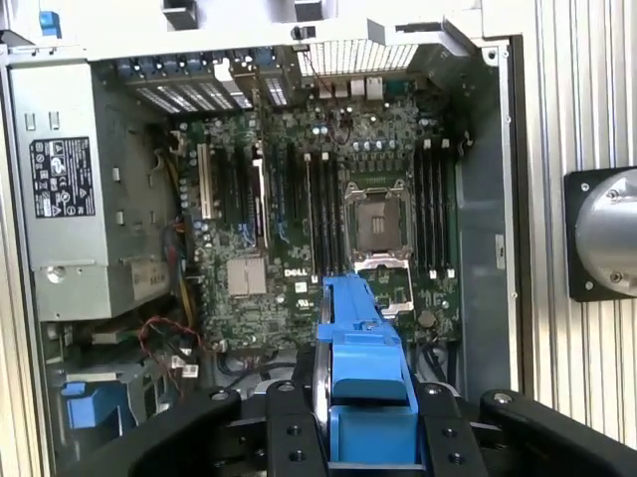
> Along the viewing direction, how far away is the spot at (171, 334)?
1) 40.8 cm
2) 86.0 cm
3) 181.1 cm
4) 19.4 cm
1
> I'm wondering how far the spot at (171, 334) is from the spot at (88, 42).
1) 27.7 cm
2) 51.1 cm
1
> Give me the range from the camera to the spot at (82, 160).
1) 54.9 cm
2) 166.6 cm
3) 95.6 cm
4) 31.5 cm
4
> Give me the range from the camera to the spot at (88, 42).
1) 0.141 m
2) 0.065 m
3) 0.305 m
3
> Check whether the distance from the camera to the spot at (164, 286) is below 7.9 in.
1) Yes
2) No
2
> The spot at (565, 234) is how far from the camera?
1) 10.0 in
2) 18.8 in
2
